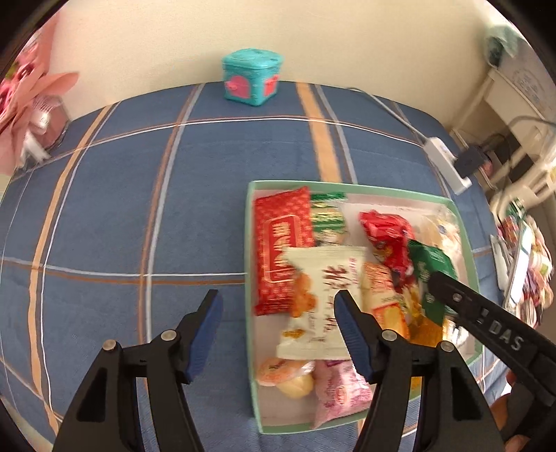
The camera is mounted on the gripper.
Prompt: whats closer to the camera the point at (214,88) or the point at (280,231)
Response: That would be the point at (280,231).

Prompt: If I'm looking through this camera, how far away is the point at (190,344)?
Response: Estimated at 0.069 meters.

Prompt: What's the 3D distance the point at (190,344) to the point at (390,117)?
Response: Roughly 0.481 meters.

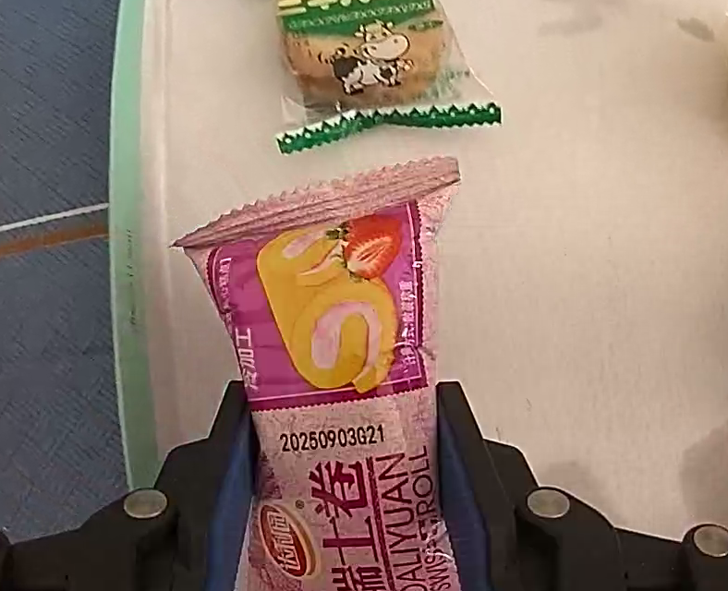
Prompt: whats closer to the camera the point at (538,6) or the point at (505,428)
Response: That would be the point at (505,428).

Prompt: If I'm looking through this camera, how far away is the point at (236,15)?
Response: Estimated at 0.170 meters.

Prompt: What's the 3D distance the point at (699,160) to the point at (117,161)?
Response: Roughly 0.185 meters.

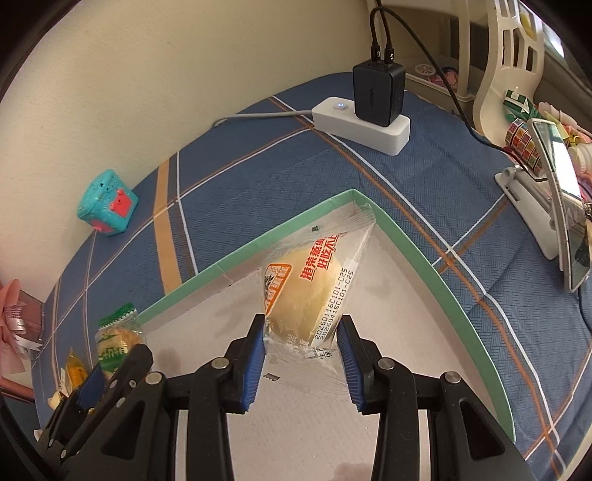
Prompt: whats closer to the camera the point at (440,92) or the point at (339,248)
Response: That would be the point at (339,248).

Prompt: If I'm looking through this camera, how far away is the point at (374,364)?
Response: Estimated at 0.075 meters.

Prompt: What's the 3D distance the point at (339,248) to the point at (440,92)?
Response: Roughly 0.395 meters.

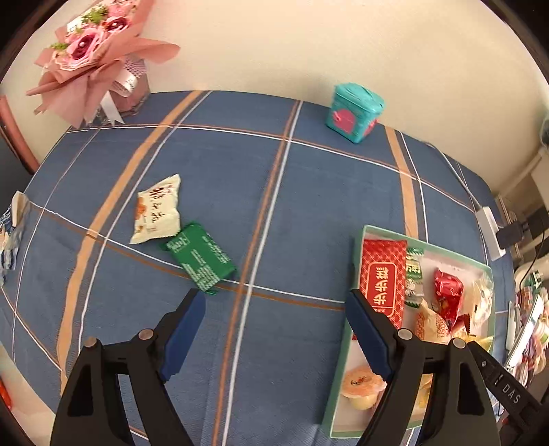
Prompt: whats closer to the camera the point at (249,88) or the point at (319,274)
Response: That would be the point at (319,274).

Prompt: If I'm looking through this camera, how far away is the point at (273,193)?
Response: Estimated at 0.260 meters.

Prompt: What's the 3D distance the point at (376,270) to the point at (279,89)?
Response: Roughly 0.390 meters.

